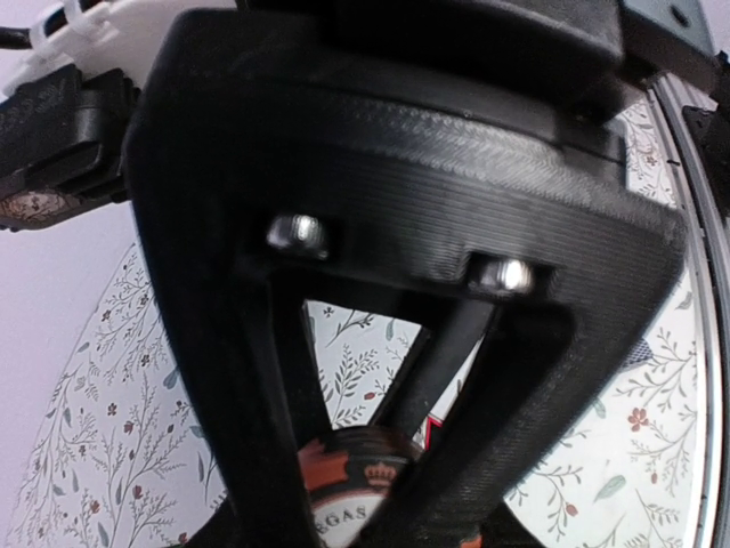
Query: Is the surface at 583,469 farther from the camera than the surface at 552,131, or is it the other way around? Reply in plain English.
Result: Between the surface at 583,469 and the surface at 552,131, the more distant from the lens is the surface at 583,469.
Query: what is distance between the surface at 633,163 and the surface at 568,523
Reply in plain English.
Result: distance from the surface at 633,163 to the surface at 568,523 is roughly 374 mm
Query: From the surface at 359,94, how far is the surface at 399,434? Reply in plain English.
Result: The surface at 399,434 lies at a distance from the surface at 359,94 of about 73 mm.
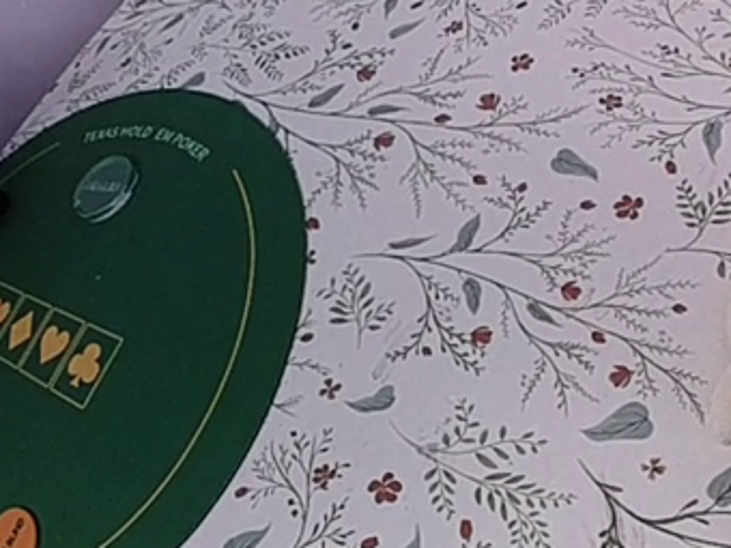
Query: Is the surface at 527,375 farther from the camera than the surface at 448,29, or is it the other way around? Reply in plain English.
Result: Between the surface at 527,375 and the surface at 448,29, the more distant from the lens is the surface at 448,29.
Query: what is distance between the surface at 448,29 and the surface at 527,375
Reply in plain English.
Result: distance from the surface at 448,29 to the surface at 527,375 is roughly 280 mm
Query: From the surface at 46,198, how far is the surface at 355,463? Reply in plain English.
Result: The surface at 355,463 lies at a distance from the surface at 46,198 of about 401 mm.
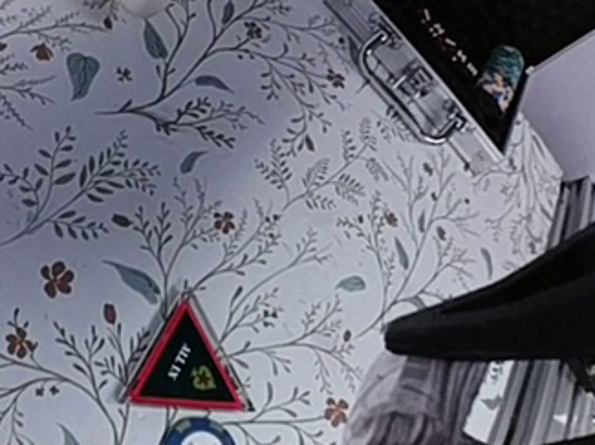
Query: Is the surface at 462,105 farther from the camera than the surface at 478,30, or is it the other way around? Reply in plain English.
Result: Between the surface at 462,105 and the surface at 478,30, the more distant from the lens is the surface at 478,30.
Query: what is distance between the surface at 555,379 and the surface at 462,105
Reply in plain English.
Result: distance from the surface at 555,379 to the surface at 462,105 is roughly 247 mm
Query: From the surface at 513,118, how far is the surface at 478,30? Reply in plain English.
Result: The surface at 478,30 lies at a distance from the surface at 513,118 of about 123 mm.
